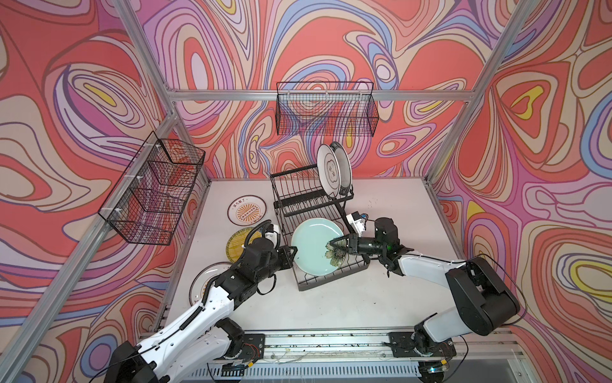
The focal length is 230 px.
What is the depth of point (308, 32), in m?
0.782
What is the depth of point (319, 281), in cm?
86.8
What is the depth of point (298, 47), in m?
0.813
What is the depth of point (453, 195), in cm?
107.5
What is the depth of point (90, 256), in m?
0.566
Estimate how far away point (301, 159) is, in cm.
118.6
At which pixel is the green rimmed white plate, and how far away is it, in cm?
(337, 146), 86.0 cm
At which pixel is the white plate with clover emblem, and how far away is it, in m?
(329, 168), 0.875 m
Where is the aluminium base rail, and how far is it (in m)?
(346, 356), 0.744 m
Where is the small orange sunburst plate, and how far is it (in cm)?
(245, 210), 109.6 cm
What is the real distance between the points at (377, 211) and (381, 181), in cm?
19.5
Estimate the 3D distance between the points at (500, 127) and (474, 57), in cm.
26.8
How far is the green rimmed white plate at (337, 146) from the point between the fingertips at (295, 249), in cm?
39.7
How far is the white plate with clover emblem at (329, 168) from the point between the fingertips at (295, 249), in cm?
32.1
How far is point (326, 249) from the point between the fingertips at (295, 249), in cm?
10.9
